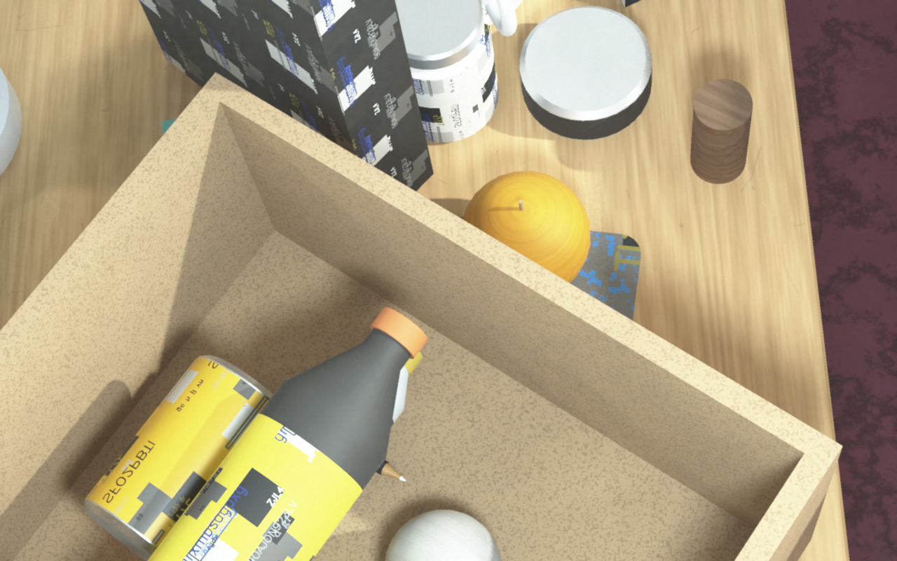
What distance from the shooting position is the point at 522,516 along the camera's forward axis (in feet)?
3.43

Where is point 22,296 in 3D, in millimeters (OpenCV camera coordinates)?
(-275, 11, 1140)

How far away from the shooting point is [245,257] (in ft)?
3.68

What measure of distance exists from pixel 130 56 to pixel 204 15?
0.17 meters

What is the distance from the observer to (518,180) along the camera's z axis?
106.1 centimetres

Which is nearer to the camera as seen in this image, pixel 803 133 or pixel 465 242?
pixel 465 242

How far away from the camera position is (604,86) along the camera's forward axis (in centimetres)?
112.1

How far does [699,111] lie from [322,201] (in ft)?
0.77

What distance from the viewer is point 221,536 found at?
0.91m

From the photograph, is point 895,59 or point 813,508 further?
point 895,59

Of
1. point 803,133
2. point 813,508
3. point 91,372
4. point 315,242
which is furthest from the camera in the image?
point 803,133

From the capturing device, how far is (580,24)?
44.95 inches

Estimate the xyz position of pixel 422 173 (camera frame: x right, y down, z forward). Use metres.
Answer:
(-0.016, -0.068, 1.131)

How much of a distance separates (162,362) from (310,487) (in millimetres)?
215

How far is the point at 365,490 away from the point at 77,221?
0.892 ft

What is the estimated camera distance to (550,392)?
1.05 meters

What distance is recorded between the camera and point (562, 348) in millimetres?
972

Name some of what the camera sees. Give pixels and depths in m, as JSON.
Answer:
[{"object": "can", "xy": [586, 72], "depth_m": 1.127}, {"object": "bottle", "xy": [300, 457], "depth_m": 0.919}]
